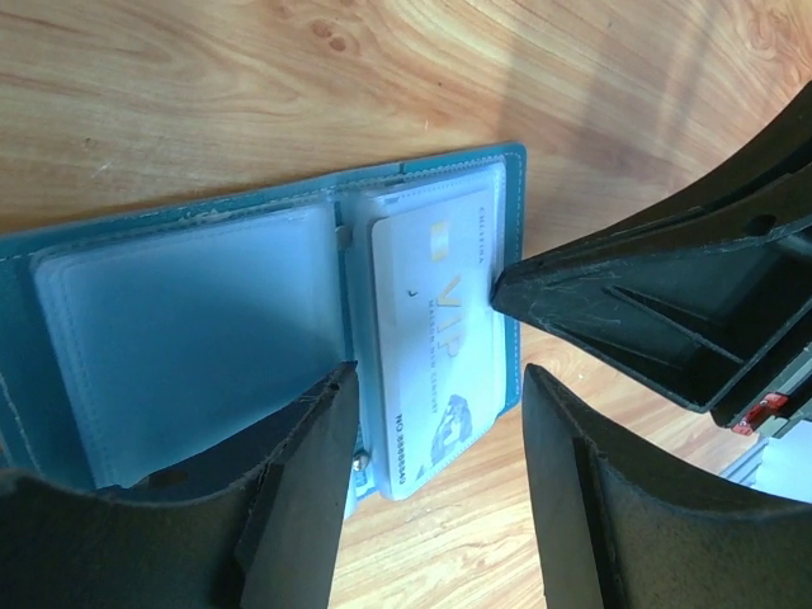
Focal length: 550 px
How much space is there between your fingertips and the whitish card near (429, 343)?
1.6 cm
